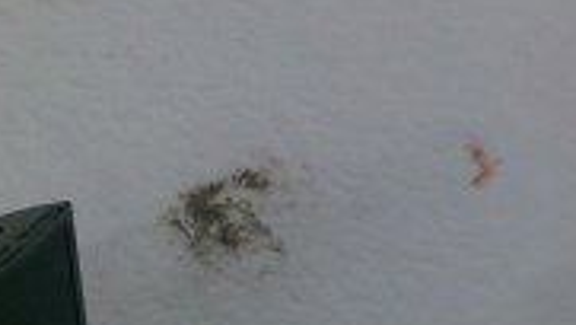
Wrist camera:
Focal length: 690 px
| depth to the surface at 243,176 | 5 inches |
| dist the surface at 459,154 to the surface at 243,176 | 2 inches |
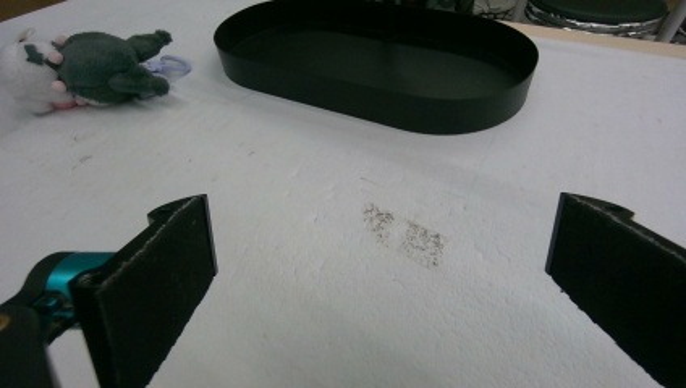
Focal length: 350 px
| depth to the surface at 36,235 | 8 inches |
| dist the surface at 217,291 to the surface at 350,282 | 3 inches |
